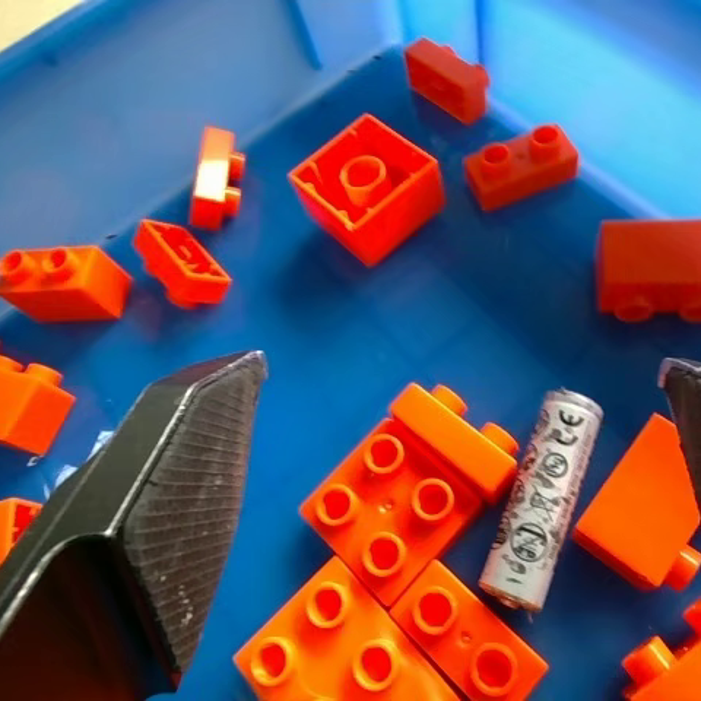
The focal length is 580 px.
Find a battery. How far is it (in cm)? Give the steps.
Location: (538, 498)
Endpoints: (507, 603), (579, 395)
Apparent span = √((579 − 507)² + (603 − 395)²) = 220 px
Actual span ≈ 4.8 cm
Depth = focal length × actual span / apparent span = 580 × 4.8 / 220 = 12.7 cm
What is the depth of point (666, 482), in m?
0.118
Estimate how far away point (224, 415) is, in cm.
8.1
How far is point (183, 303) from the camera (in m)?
0.174
